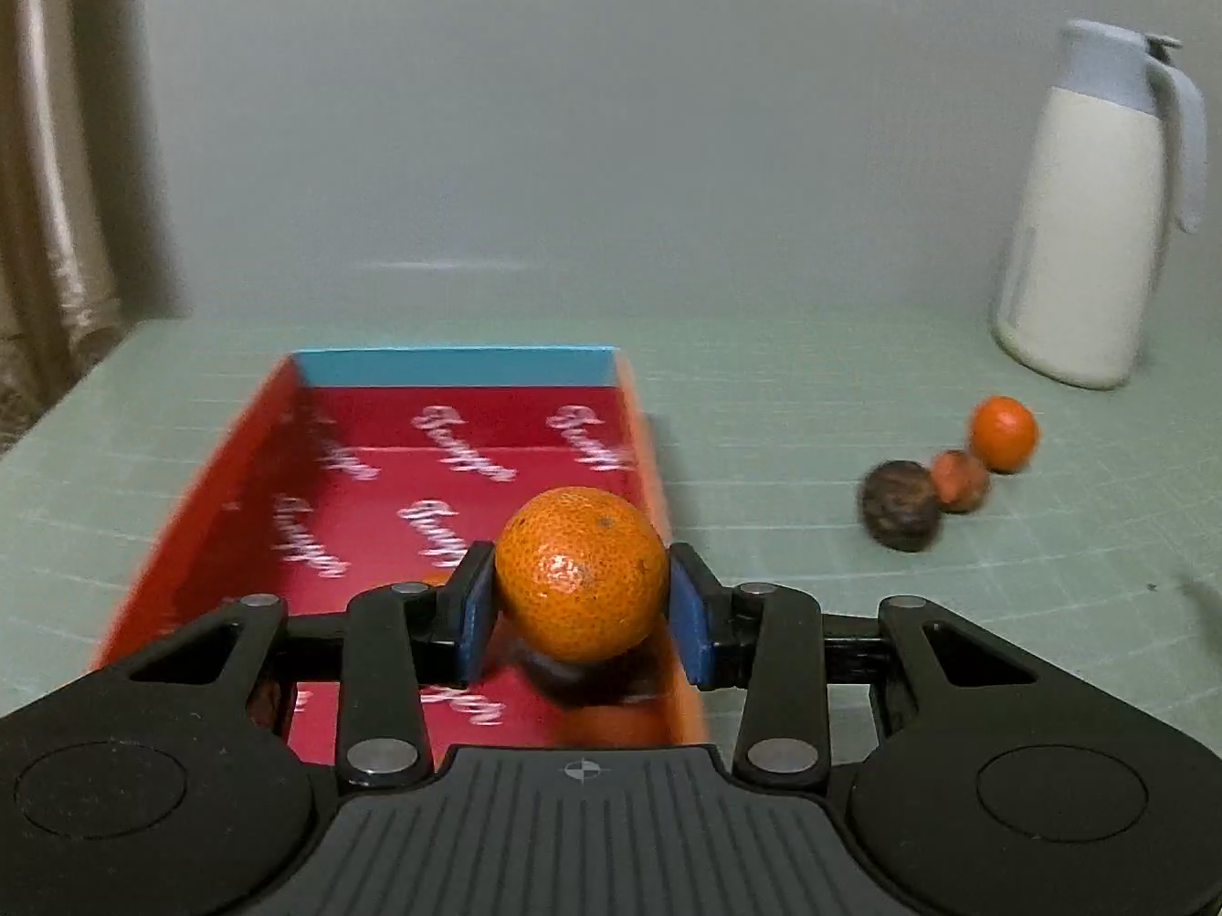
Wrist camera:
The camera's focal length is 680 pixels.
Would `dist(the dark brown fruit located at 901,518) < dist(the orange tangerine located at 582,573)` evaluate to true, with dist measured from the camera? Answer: no
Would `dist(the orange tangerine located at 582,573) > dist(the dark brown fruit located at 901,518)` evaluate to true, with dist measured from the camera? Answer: no
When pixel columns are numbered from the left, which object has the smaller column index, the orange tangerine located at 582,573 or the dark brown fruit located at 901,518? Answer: the orange tangerine
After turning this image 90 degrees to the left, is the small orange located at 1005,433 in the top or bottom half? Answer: top
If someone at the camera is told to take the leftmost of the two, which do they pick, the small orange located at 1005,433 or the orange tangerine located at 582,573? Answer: the orange tangerine
